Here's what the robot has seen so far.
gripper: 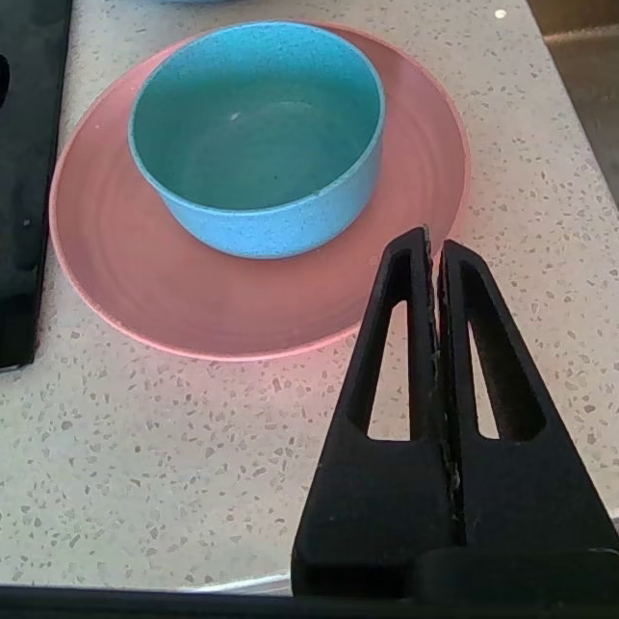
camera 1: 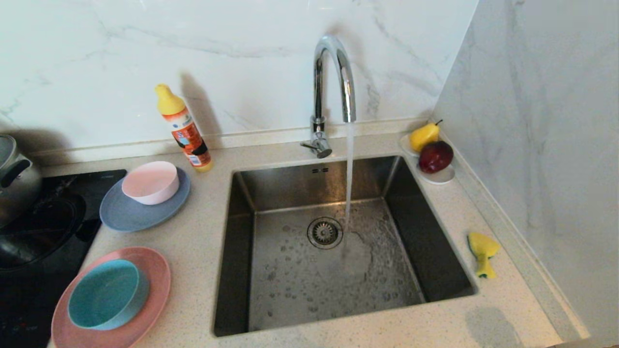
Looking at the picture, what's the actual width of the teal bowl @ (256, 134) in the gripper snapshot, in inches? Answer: 5in
